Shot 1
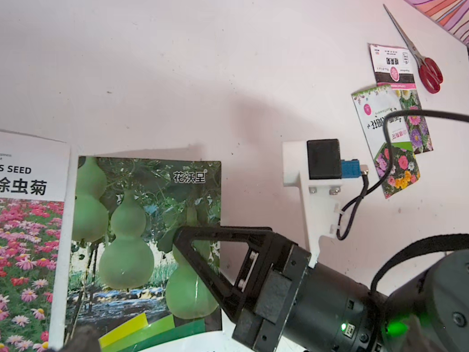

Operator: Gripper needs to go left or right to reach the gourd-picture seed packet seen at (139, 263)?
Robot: Left, that's it.
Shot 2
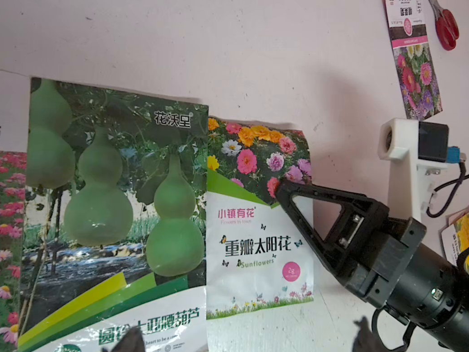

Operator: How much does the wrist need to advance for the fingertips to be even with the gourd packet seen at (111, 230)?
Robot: Close to 3.8 inches.
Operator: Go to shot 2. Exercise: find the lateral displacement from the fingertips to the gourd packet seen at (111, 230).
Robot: It comes to 3.4 inches left.
